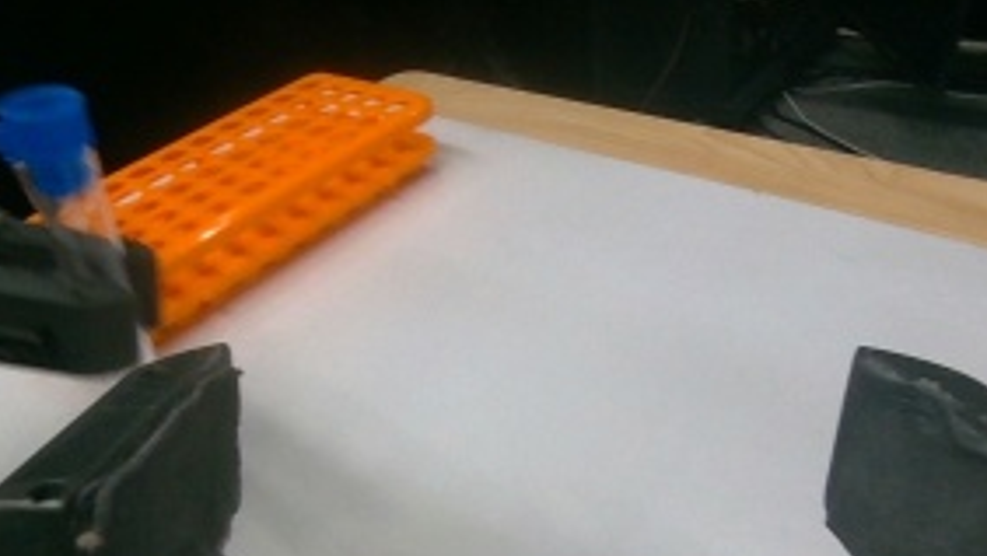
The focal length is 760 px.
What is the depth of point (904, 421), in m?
0.081
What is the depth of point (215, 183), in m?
0.438
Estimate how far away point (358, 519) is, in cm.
29.4
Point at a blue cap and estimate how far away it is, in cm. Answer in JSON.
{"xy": [43, 138], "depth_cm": 15.7}
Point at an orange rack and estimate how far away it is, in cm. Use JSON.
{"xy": [253, 183], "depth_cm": 43.0}
